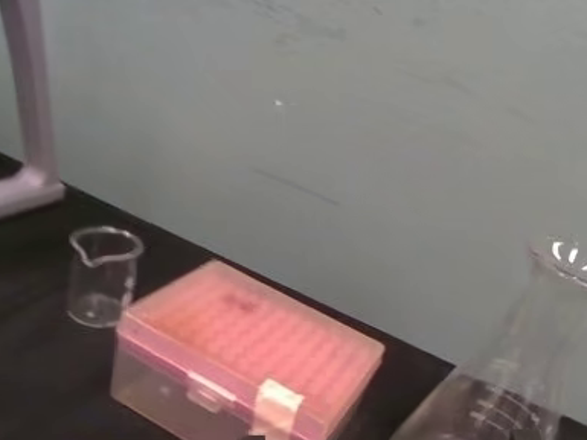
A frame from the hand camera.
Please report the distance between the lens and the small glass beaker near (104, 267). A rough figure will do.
34 centimeters
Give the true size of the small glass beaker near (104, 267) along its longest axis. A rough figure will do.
6 centimeters
